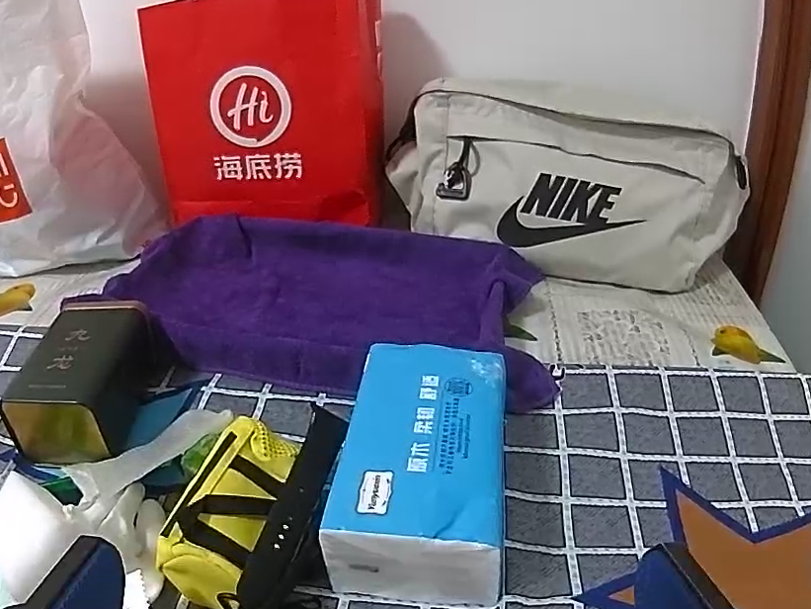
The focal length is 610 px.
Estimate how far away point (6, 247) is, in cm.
58.2
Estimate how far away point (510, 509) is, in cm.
35.3
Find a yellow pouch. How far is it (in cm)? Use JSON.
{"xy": [214, 524], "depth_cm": 30.9}
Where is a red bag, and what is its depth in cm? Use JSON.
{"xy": [264, 86], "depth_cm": 54.0}
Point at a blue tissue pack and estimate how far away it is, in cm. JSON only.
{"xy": [412, 519], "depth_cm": 28.2}
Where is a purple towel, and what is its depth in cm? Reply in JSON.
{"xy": [280, 301], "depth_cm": 54.4}
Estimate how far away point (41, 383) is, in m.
0.362
